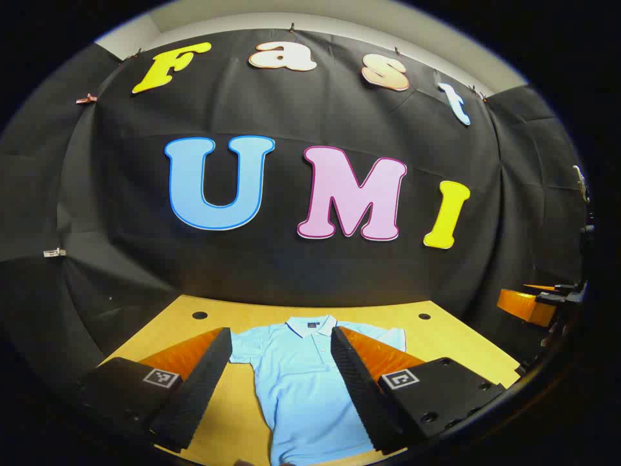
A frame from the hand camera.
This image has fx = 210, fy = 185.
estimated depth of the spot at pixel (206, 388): 0.070 metres
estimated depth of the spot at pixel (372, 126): 0.556 metres
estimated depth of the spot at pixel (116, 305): 0.461 metres
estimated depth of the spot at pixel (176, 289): 0.637 metres
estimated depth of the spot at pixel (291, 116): 0.526 metres
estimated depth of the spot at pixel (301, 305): 0.695 metres
